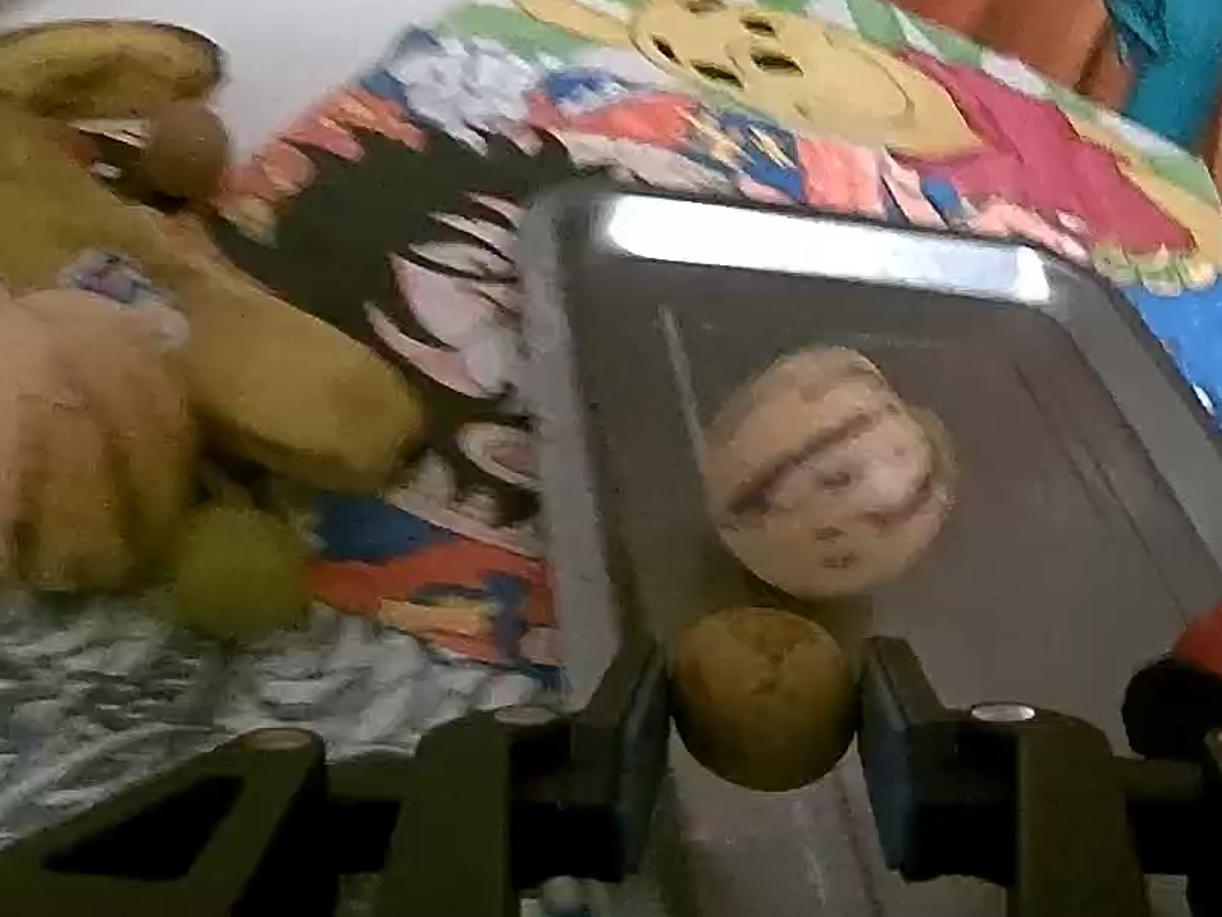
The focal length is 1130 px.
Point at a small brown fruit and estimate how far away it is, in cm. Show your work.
Position in the image: (763, 682)
Edge pixels: (764, 608), (764, 791)
Span in pixels = 791 - 608 = 183 px
Actual span ≈ 2.3 cm
Distance from the camera = focal length * actual span / span in pixels = 1130 * 2.3 / 183 = 14.2 cm
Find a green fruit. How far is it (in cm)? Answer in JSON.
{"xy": [237, 565], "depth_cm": 17.9}
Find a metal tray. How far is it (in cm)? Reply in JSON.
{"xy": [1111, 510], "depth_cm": 30.5}
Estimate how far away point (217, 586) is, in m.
0.177
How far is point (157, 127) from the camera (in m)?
0.274
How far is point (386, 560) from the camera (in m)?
0.214
